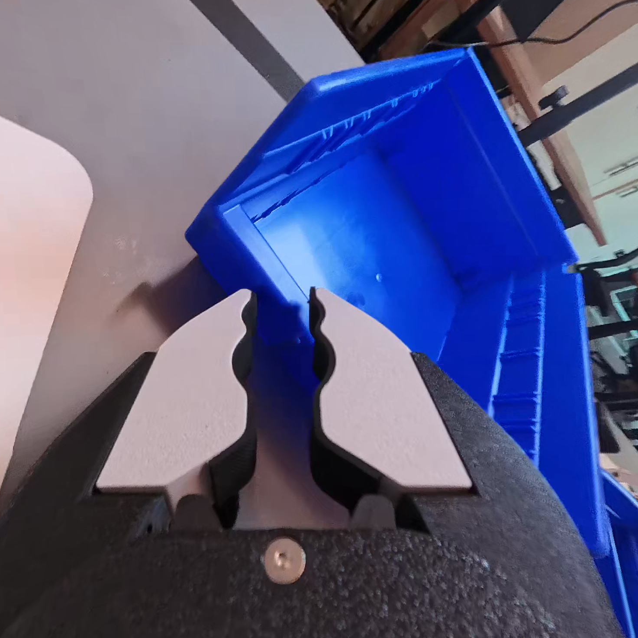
Q1. Which object, point (160, 421) or point (504, 424), has more distance to the camera?
1. point (160, 421)
2. point (504, 424)
A1. 2

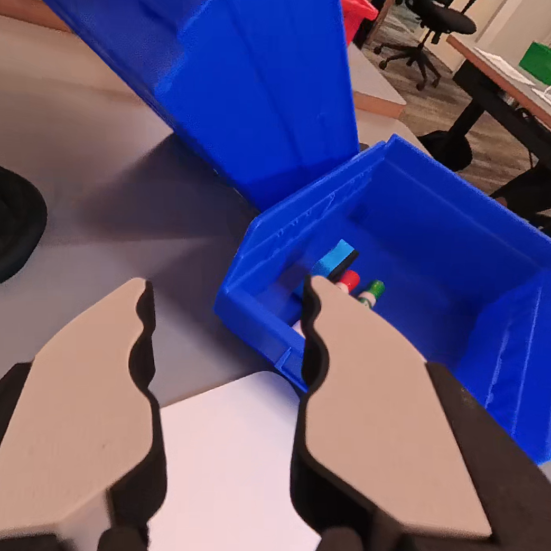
Q2. Which object, point (66, 513) or point (548, 259), has more distance to the camera?
1. point (548, 259)
2. point (66, 513)
A2. 1

